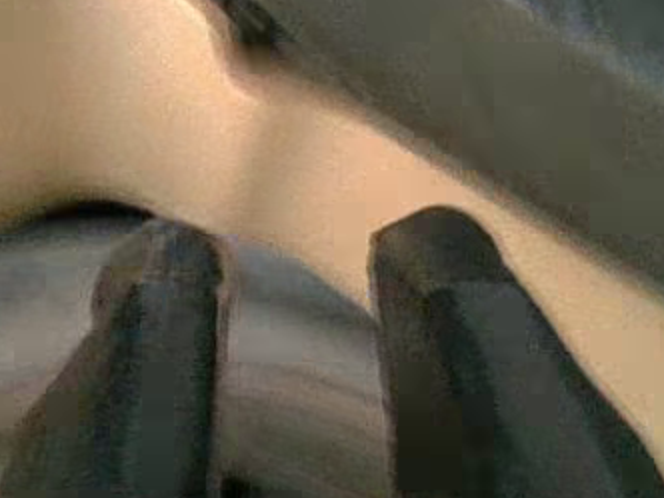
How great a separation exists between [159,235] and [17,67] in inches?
8.13

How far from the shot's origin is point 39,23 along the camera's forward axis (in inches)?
10.41

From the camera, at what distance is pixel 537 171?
0.26 m

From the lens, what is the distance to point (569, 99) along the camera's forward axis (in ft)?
0.82

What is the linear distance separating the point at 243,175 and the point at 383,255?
0.21 meters

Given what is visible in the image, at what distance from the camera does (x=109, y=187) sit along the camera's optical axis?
0.32m

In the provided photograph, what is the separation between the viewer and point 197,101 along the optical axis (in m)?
0.29

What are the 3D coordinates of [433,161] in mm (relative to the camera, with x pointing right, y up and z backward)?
(33, 29, -273)

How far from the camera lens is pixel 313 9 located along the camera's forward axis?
265mm

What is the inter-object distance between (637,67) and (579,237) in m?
0.05

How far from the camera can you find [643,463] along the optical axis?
0.226 feet

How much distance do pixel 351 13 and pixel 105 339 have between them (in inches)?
8.34

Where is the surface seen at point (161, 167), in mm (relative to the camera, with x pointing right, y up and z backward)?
(-65, 31, -303)

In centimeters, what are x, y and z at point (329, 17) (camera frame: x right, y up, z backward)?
(-0.1, 7.6, -26.4)

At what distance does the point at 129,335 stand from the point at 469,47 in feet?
0.68

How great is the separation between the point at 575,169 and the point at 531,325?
0.19 metres

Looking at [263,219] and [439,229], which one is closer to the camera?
[439,229]

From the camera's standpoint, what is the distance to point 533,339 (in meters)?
0.07

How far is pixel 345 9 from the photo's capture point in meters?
0.26
